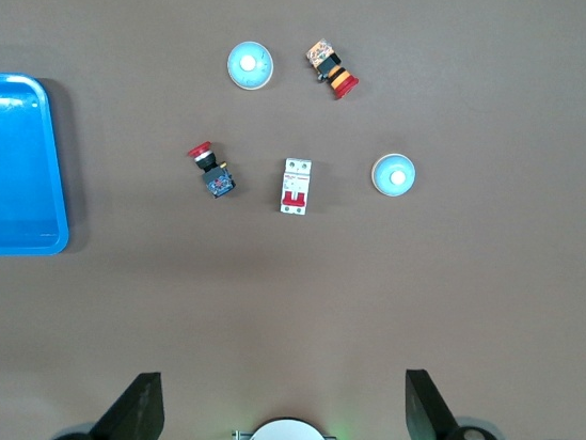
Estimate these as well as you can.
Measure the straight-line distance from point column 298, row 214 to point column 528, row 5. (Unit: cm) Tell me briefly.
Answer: Close to 43.3 centimeters.
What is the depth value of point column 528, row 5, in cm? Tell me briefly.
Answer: Estimated at 56.1 centimeters.
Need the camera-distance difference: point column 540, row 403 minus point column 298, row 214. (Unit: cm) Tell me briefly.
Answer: I'd say 11.1 centimeters.
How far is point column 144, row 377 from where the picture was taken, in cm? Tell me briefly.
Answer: About 14.3 centimeters from the camera.
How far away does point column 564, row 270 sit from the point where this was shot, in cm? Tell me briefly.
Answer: Looks like 64.8 centimeters.
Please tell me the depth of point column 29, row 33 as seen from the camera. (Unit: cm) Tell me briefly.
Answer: About 59.8 centimeters.
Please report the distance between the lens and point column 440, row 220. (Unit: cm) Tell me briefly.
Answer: 63.8 centimeters from the camera.
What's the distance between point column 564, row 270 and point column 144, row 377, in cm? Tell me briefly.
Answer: Just about 70.7 centimeters.
